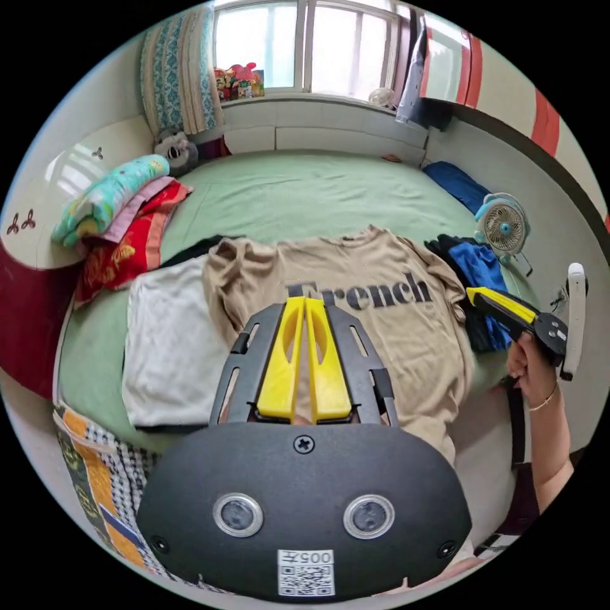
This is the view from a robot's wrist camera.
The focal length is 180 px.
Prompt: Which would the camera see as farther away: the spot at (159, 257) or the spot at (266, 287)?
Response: The spot at (159, 257)

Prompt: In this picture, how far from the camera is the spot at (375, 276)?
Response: 0.436 metres

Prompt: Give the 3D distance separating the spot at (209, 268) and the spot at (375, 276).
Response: 0.388 metres

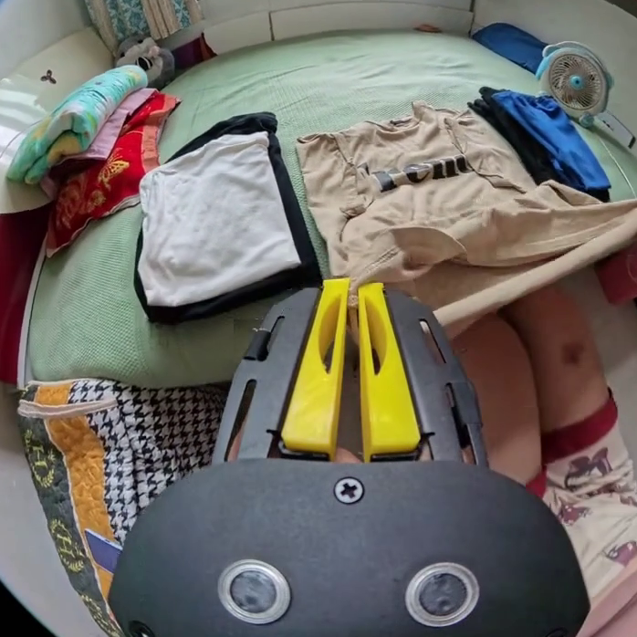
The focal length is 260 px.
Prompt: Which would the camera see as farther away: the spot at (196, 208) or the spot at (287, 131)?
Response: The spot at (287, 131)

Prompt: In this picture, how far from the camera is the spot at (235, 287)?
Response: 0.373 metres

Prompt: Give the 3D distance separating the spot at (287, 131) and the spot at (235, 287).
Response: 0.421 metres

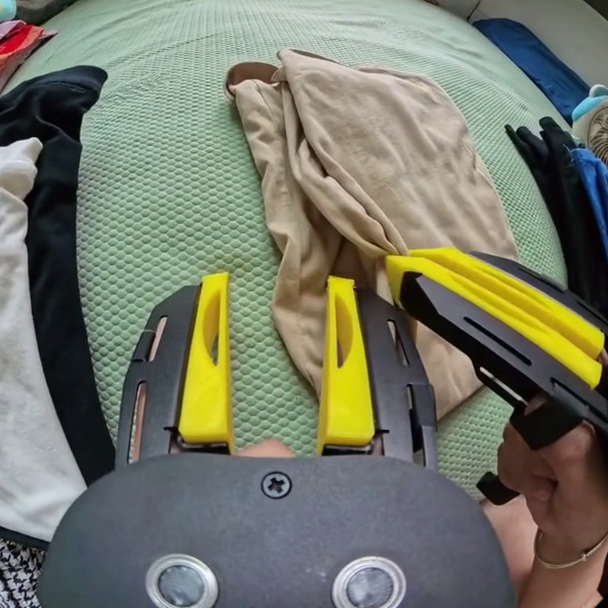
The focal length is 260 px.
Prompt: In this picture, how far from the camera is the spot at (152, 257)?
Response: 0.155 metres

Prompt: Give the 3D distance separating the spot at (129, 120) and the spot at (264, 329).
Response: 0.241 metres

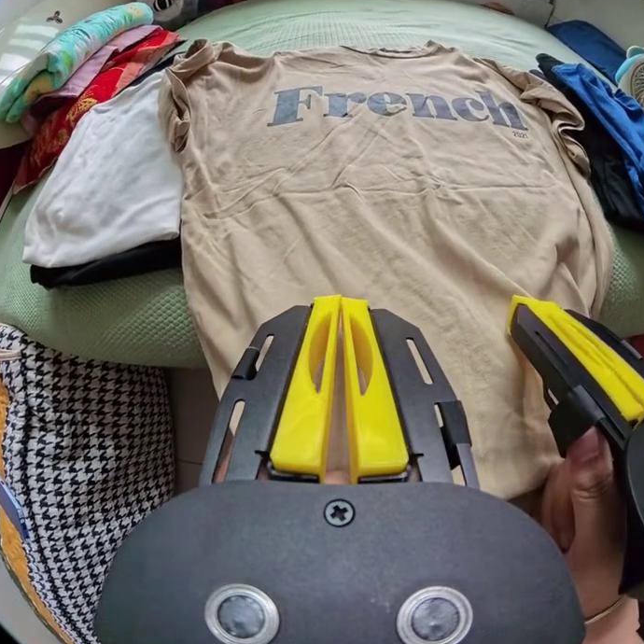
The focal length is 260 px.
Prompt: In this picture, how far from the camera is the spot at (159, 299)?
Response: 0.266 metres

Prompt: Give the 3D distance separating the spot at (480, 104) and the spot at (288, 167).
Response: 0.316 metres

